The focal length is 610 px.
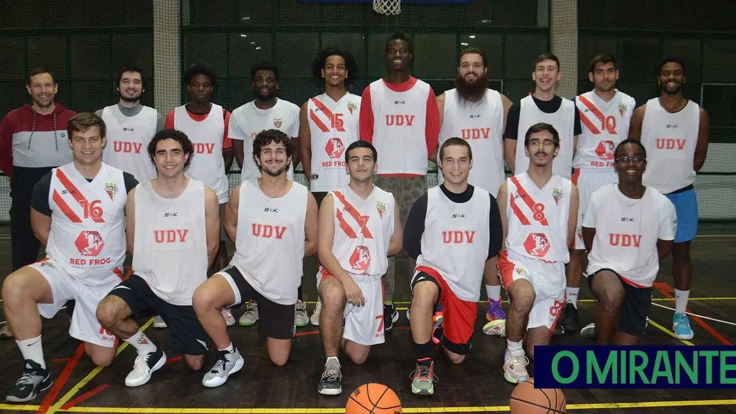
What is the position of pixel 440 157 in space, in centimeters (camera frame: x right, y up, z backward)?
(52, 35, -434)

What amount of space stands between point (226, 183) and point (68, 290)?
5.33 feet

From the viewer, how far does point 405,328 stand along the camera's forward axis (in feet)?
16.4

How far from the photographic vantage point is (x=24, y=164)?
15.3ft

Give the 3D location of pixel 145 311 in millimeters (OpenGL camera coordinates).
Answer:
(-1453, -683, -3956)

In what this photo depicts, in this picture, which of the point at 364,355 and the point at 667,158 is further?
the point at 667,158

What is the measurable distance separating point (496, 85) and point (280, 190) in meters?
8.80

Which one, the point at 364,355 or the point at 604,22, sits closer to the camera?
the point at 364,355

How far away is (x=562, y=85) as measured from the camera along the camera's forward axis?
34.4 feet

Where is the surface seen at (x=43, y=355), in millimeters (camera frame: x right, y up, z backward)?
(-2121, -968, -3944)

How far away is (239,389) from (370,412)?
1.08 m

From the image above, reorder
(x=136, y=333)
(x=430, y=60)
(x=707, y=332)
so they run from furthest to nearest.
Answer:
(x=430, y=60) > (x=707, y=332) > (x=136, y=333)

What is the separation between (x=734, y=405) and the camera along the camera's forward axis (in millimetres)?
3538

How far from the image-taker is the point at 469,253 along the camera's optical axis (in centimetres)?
400

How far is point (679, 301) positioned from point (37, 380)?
4623mm

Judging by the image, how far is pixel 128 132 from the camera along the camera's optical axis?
4.94m

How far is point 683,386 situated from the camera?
3.40m

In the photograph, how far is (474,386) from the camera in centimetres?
379

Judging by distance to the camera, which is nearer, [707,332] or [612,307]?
[612,307]

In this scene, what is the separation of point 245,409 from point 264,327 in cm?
72

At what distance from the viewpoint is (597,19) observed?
1254 centimetres

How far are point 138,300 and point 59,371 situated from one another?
0.75 m

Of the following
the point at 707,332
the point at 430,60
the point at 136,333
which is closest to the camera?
the point at 136,333
